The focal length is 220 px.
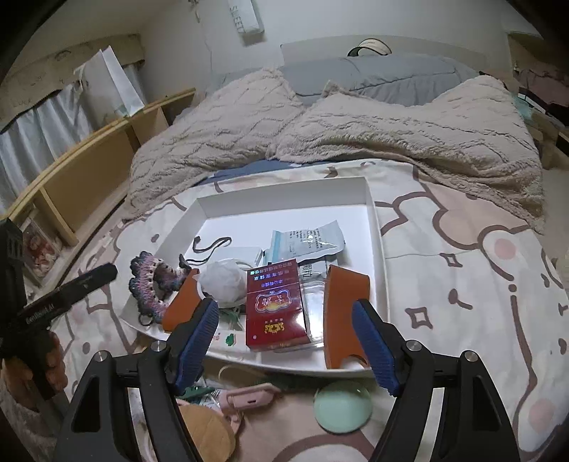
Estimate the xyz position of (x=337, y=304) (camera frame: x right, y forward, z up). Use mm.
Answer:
(48, 198, -56)

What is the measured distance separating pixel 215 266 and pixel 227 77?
2.953 feet

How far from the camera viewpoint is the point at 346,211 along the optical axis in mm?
335

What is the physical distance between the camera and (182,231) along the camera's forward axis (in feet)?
1.18

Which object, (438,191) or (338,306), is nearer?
(338,306)

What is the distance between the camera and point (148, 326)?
25.9 centimetres

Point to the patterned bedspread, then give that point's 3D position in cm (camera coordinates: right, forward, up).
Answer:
(462, 249), at (23.6, 22.4, -0.6)

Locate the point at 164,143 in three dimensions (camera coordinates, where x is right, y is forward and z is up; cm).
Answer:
(-39.7, 58.0, 33.1)

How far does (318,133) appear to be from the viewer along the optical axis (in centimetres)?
46.6

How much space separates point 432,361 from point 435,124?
0.48 m

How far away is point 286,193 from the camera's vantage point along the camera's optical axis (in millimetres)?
356

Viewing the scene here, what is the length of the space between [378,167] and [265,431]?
0.42m

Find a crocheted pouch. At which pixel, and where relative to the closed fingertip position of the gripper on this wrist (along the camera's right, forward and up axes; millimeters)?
[151, 277], offset (-188, 131, -9)

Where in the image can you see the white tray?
[374,227]

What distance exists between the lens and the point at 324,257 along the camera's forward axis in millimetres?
258

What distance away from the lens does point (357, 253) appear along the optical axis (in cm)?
27.0

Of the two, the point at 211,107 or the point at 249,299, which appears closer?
the point at 249,299

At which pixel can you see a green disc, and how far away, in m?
(343, 405), 0.142 m

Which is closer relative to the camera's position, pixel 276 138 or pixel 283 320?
pixel 283 320

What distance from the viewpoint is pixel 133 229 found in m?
0.46

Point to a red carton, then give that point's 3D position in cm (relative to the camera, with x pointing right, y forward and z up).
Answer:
(276, 306), at (-1.0, 19.8, -5.7)

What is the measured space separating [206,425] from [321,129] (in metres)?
0.57
